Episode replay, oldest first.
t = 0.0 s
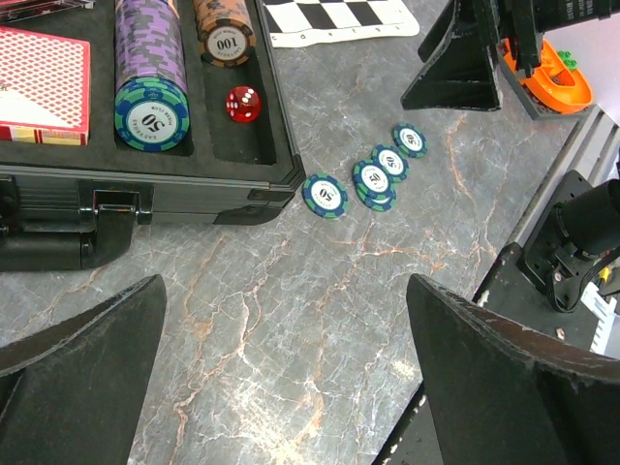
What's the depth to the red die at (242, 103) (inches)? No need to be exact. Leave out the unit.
11
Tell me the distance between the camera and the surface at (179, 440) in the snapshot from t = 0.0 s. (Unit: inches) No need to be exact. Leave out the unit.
9
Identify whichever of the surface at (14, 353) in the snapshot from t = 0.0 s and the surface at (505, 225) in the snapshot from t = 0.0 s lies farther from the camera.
surface at (505, 225) in the snapshot from t = 0.0 s
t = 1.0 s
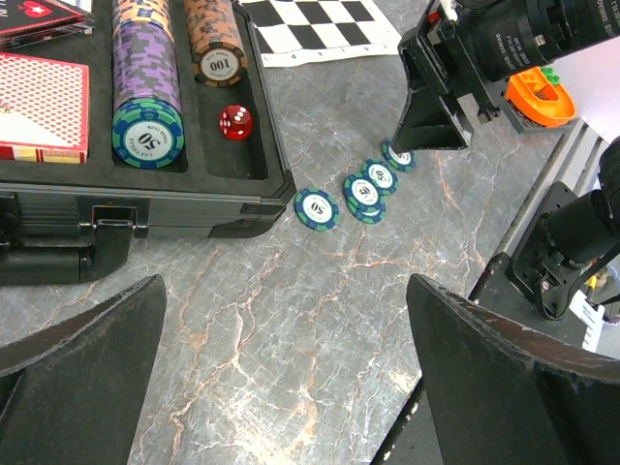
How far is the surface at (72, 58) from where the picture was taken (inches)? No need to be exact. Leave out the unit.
10
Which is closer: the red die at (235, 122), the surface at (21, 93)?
surface at (21, 93)
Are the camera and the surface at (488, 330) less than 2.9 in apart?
No
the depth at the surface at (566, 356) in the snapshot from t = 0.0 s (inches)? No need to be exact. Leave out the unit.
3
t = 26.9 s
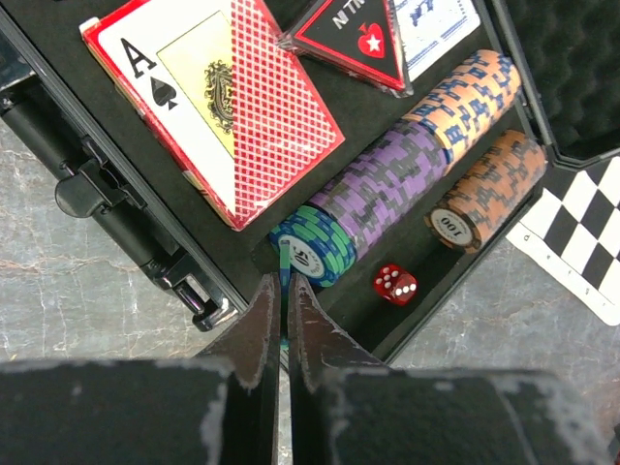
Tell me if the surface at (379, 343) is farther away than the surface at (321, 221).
Yes
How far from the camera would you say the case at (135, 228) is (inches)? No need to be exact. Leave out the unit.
8
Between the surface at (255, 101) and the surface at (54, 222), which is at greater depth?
surface at (54, 222)
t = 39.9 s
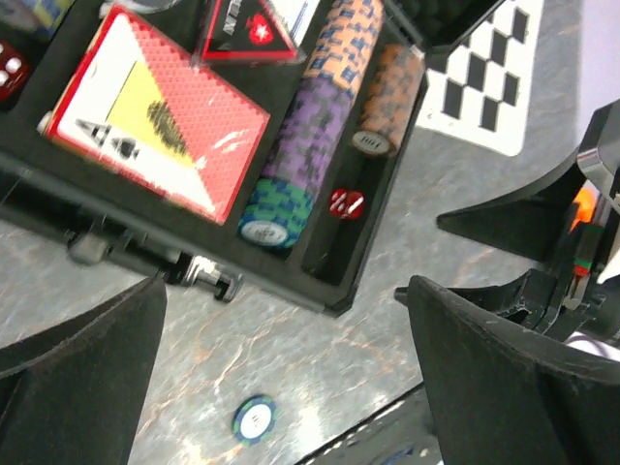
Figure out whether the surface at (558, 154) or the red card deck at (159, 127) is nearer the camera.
red card deck at (159, 127)
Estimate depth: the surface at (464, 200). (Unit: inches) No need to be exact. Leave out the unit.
19
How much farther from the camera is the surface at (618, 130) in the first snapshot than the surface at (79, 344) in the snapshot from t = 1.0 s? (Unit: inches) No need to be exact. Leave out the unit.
22
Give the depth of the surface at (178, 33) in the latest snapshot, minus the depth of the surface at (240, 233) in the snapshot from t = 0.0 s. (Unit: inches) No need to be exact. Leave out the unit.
-4
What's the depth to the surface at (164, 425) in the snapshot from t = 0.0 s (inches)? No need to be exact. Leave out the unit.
9
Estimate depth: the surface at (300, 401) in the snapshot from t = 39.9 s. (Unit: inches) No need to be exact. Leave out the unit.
14
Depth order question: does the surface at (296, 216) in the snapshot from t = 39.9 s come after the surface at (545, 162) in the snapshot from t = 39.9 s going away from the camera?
No
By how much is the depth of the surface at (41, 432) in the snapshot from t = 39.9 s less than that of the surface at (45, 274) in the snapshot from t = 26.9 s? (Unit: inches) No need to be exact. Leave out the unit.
5
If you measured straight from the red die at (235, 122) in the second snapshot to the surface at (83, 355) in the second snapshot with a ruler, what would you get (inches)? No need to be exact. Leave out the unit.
9
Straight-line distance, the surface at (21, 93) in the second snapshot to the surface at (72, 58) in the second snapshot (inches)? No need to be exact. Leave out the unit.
2
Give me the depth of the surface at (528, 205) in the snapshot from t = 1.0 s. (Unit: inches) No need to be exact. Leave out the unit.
19
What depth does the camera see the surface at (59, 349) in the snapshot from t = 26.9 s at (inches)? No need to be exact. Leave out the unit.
8
